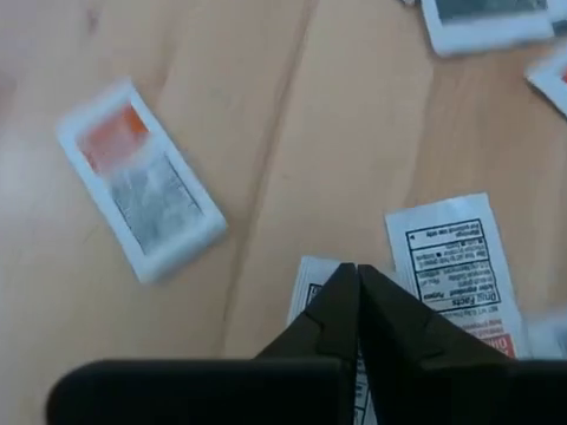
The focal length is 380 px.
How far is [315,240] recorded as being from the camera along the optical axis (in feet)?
0.337

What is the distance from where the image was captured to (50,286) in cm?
11.3

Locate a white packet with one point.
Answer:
(311,283)

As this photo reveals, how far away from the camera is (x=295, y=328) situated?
6.9 cm

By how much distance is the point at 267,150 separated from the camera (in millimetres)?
110

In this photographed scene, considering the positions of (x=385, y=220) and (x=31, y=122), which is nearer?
(x=385, y=220)

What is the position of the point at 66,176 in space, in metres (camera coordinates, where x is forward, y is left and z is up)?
(0.118, 0.063, 0.011)

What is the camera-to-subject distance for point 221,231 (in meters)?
0.107

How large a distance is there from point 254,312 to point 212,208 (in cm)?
3.1

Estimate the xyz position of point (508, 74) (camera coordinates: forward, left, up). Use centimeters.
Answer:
(10.3, -6.4, 3.9)

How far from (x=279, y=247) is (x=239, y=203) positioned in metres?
0.017

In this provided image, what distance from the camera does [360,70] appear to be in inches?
4.31

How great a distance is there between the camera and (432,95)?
105 mm

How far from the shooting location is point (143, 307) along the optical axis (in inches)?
4.24

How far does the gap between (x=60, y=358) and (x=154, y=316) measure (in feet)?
0.092

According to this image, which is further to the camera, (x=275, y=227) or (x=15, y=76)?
(x=15, y=76)

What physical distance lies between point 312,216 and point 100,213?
2.37 inches
